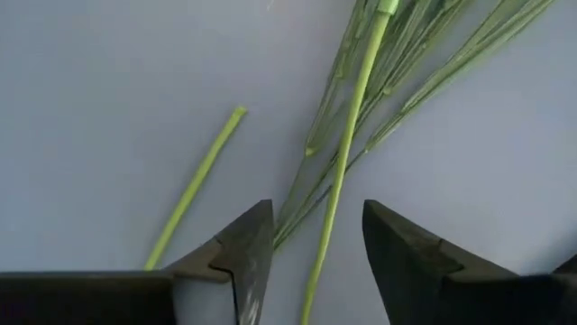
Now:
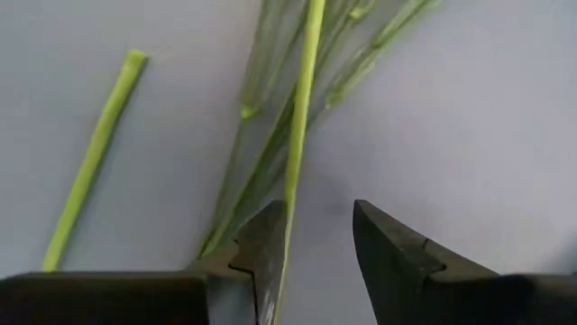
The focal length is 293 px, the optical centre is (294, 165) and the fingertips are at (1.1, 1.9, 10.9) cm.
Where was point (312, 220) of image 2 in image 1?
[346, 230]
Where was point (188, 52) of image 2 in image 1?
[273, 111]
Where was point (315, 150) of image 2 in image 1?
[354, 183]
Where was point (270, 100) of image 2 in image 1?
[323, 147]
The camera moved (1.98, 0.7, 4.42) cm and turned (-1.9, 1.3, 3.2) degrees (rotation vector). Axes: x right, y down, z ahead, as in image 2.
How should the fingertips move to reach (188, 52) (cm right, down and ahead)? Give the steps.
Same point in image 1: (273, 111)
Lens distortion: small
Corrected for the turn = (273, 111) rotated by (1.9, -1.3, -3.2) degrees = (263, 102)
Shift in x = 263 - 188 = 75 px
Pixels from centre = 263 - 294 = -31 px
Depth = (focal length * move right - pixels from centre * move ahead) / shift = (293 * 1.98 - (-31) * 4.42) / 75 = (580.14 - (-137.02)) / 75 = 717.16 / 75 = 9.6 cm
Right of the camera = (x - centre x) * depth / focal length = (188 - 294) * 9.6 / 293 = -3.5 cm
Down from the camera = (y - centre y) * depth / focal length = (52 - 165) * 9.6 / 293 = -3.7 cm
Offset = (right, down, depth) - fingertips = (-3.5, -3.7, 9.6) - (1.1, 1.9, 10.9) = (-4.6, -5.6, -1.3) cm
Would closing now pinch that exact spot? no
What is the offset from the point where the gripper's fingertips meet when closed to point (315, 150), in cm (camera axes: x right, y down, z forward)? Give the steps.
Same point in image 1: (354, 183)
Lens distortion: small
Corrected for the turn = (354, 183) rotated by (1.9, -1.3, -3.2) degrees = (348, 170)
Shift in x = 348 - 315 = 33 px
Pixels from centre = 348 - 294 = 54 px
Depth = (focal length * move right - pixels from centre * move ahead) / shift = (293 * 1.98 - 54 * 4.42) / 33 = (580.14 - 238.68) / 33 = 341.46 / 33 = 10.3 cm
Right of the camera = (x - centre x) * depth / focal length = (315 - 294) * 10.3 / 293 = 0.7 cm
Down from the camera = (y - centre y) * depth / focal length = (150 - 165) * 10.3 / 293 = -0.5 cm
Offset = (right, down, depth) - fingertips = (0.7, -0.5, 10.3) - (1.1, 1.9, 10.9) = (-0.4, -2.4, -0.6) cm
Would closing now pinch that exact spot? no
